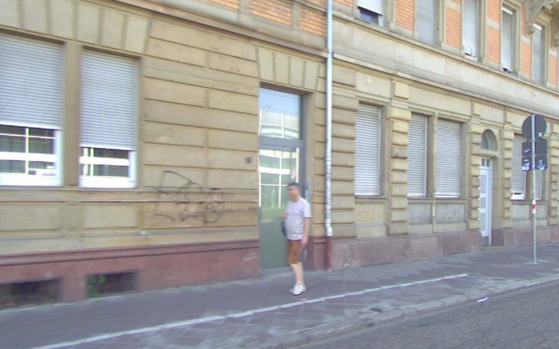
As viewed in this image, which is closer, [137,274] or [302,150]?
[137,274]

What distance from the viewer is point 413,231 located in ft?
37.8

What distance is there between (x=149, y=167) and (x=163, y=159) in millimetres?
256

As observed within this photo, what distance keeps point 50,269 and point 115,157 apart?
2035 mm

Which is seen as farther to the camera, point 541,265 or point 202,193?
point 541,265

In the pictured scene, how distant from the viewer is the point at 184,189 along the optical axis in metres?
7.66

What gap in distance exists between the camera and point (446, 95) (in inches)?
488

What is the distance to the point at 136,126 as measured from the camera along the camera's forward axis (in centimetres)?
742

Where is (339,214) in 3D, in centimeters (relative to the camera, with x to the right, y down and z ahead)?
(120, 78, 979)

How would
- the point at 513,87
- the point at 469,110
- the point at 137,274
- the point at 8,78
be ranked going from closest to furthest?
the point at 8,78
the point at 137,274
the point at 469,110
the point at 513,87

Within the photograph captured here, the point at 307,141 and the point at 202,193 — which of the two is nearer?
the point at 202,193

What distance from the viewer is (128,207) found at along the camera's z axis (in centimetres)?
712

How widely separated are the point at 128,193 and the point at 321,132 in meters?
4.03

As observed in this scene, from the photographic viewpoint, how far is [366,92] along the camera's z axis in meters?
10.5

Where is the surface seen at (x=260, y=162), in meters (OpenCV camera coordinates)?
(-0.35, -0.21, 8.98)

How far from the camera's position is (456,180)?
514 inches

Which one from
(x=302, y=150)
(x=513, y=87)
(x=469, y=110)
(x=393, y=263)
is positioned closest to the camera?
(x=302, y=150)

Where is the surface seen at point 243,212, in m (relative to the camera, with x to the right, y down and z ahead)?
(-0.62, 0.63, 8.38)

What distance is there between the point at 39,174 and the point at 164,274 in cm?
221

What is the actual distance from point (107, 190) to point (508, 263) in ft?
28.6

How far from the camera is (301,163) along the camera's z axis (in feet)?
31.4

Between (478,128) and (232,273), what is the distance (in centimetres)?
842

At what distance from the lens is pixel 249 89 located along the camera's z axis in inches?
337
